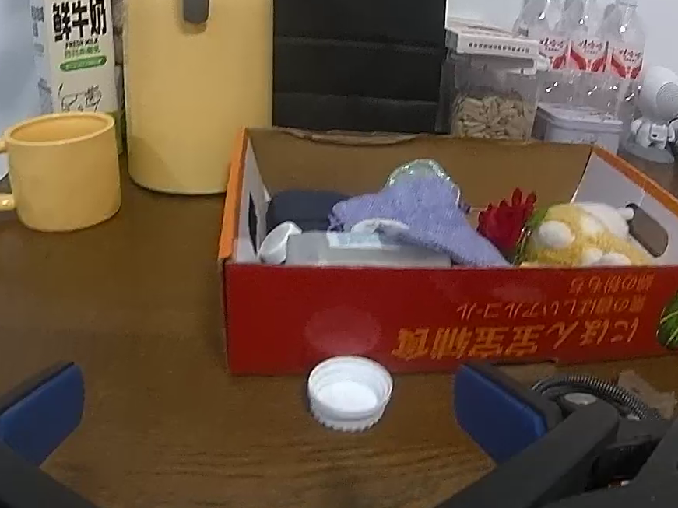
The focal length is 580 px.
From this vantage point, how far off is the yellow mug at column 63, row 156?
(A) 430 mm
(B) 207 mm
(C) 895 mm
(A)
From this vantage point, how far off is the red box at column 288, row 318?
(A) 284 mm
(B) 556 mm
(A)
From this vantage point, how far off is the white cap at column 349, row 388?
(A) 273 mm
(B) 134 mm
(A)
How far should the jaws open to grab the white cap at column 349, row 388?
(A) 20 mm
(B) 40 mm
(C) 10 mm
(B)
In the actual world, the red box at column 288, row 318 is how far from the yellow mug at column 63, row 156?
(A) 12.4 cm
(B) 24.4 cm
(B)
